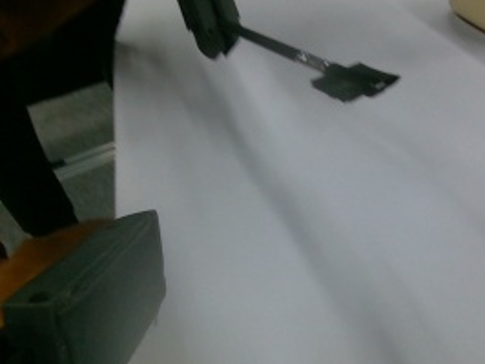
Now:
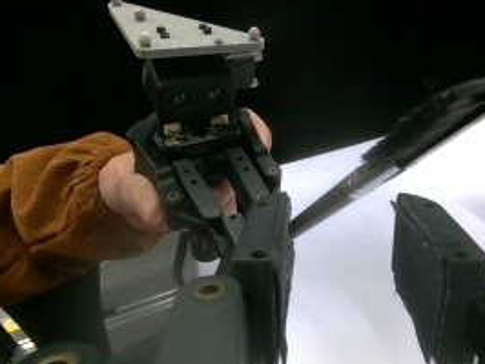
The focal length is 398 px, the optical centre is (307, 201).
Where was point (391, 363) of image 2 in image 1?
[316, 140]
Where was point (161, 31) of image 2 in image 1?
out of view
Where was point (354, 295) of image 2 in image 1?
[286, 89]
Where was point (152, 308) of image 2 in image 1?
[102, 159]
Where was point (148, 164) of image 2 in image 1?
out of view
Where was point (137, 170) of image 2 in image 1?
out of view
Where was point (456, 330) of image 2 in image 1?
on the gripper
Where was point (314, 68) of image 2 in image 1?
out of view
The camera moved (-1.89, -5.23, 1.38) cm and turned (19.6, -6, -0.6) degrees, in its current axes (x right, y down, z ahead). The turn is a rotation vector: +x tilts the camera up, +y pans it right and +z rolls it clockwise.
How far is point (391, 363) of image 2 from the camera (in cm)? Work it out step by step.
Match in image 1: (316, 140)
Lens distortion: small
Corrected for the turn = (316, 140) rotated by (-19.6, 6, 0.6) degrees = (358, 278)
Shift in y = 278 − 363 = -85 px
Pixels from centre = 278 − 201 = 77 px
Depth = (focal length × move down − pixels from centre × move ahead) / shift = (398 × (-5.23) − 77 × 1.38) / (-85) = (-2081.54 − 106.26) / (-85) = -2187.8 / (-85) = 25.7 cm
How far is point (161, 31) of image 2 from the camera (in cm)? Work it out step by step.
Match in image 1: out of view, so can't triangulate
Depth ≈ 19.8 cm
